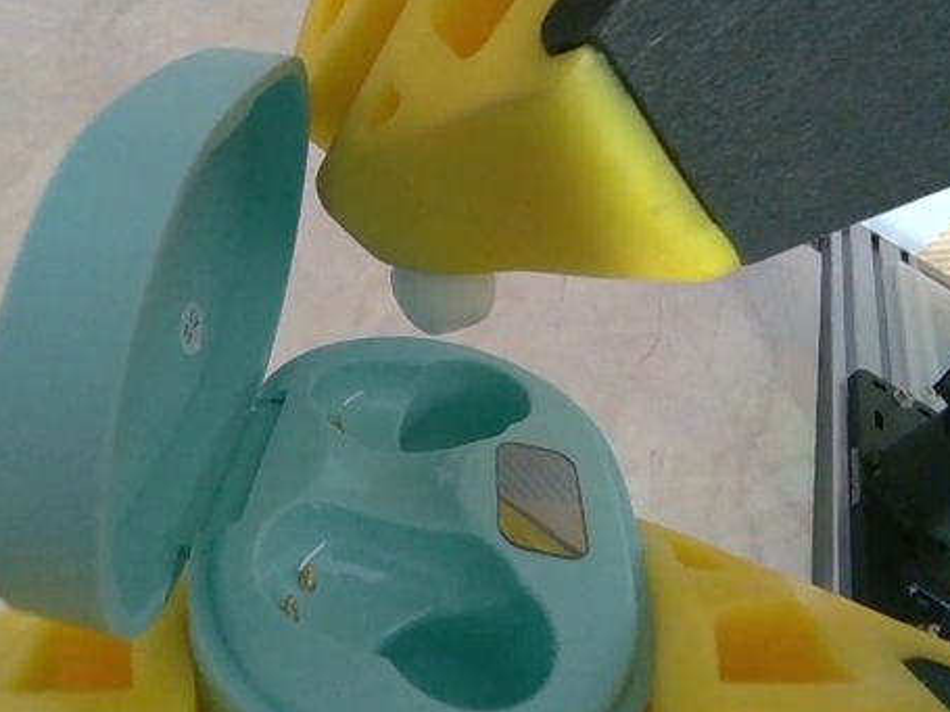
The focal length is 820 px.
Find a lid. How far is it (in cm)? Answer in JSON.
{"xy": [145, 295], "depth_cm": 4.5}
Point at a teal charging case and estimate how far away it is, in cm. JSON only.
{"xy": [395, 525], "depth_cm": 7.3}
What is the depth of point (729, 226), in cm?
7.1
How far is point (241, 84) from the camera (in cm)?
6.5
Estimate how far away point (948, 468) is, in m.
0.44
